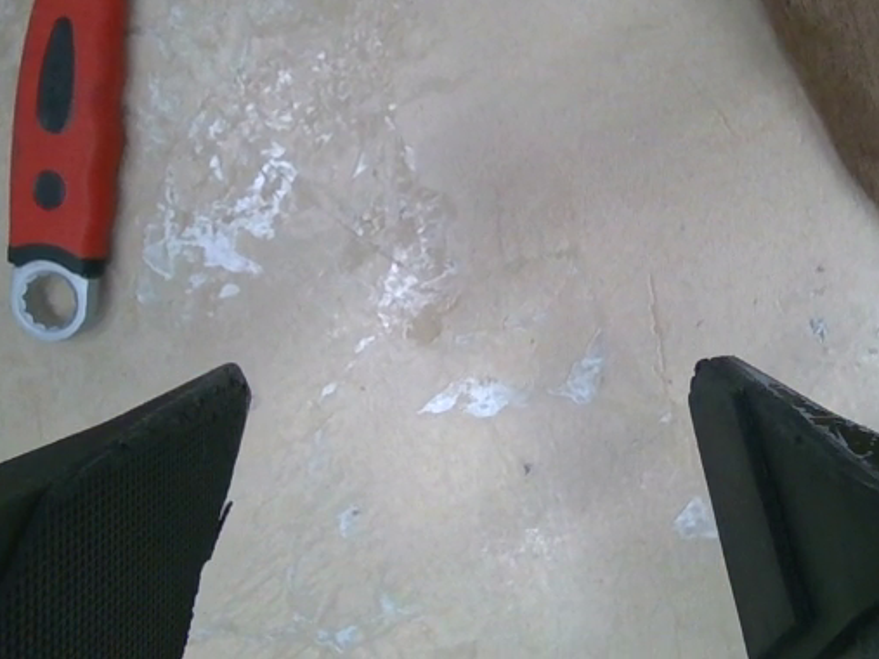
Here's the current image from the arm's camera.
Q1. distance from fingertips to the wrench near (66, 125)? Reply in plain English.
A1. The wrench near (66, 125) is 7.9 in away.

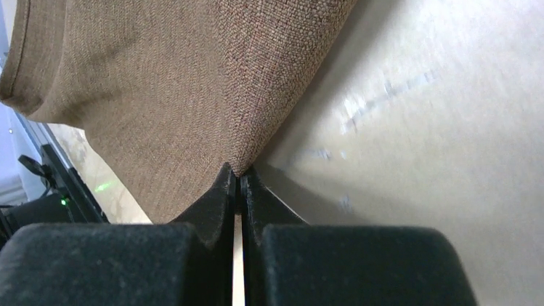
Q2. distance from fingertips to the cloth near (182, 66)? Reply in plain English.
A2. The cloth near (182, 66) is 2.3 in away.

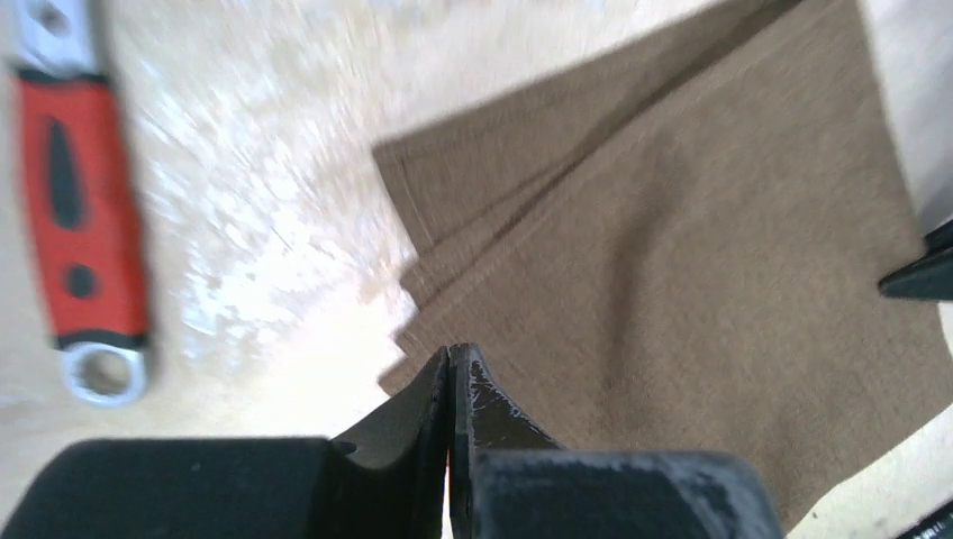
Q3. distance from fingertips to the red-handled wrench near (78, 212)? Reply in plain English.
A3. The red-handled wrench near (78, 212) is 6.1 in away.

